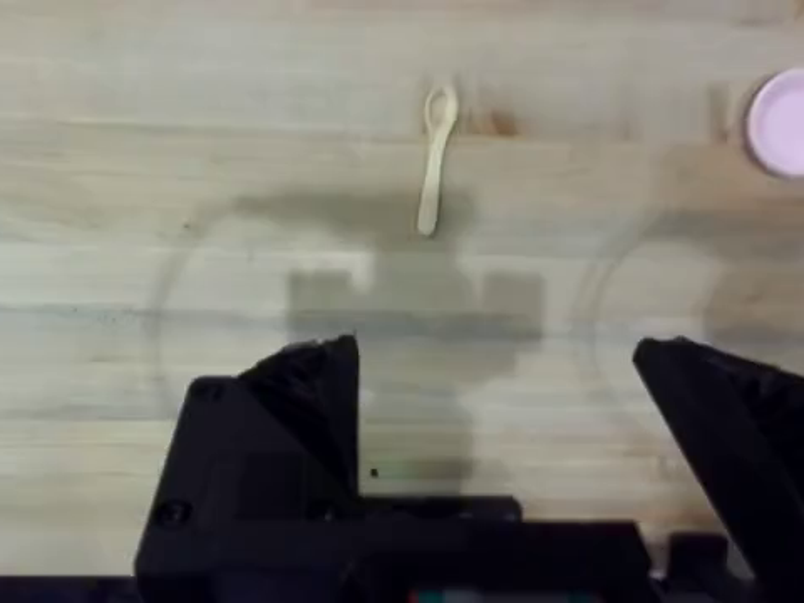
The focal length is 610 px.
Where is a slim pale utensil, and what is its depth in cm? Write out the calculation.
Position in the image: (441, 103)
Edges: (433, 234), (442, 87)
Size in pixels = √((442 − 433)² + (234 − 87)²) = 147 px
True size ≈ 11.0 cm
Distance from the camera = focal length × true size ÷ size in pixels = 610 × 11.0 ÷ 147 = 45.6 cm
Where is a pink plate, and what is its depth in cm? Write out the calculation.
Position in the image: (803, 111)
Edges: (801, 69), (801, 175)
Size in pixels = 175 − 69 = 106 px
True size ≈ 7.8 cm
Distance from the camera = focal length × true size ÷ size in pixels = 610 × 7.8 ÷ 106 = 44.9 cm
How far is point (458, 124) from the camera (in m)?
0.461
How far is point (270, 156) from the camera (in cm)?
46.0
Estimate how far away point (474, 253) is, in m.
0.472
